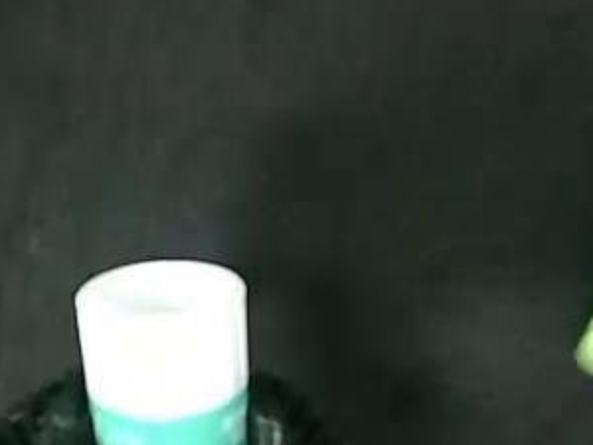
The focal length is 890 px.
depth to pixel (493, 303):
14.0 cm
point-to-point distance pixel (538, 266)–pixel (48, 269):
7.6 cm
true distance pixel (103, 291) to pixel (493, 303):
6.1 cm
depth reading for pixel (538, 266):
13.7 cm
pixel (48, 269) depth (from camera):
14.0 cm
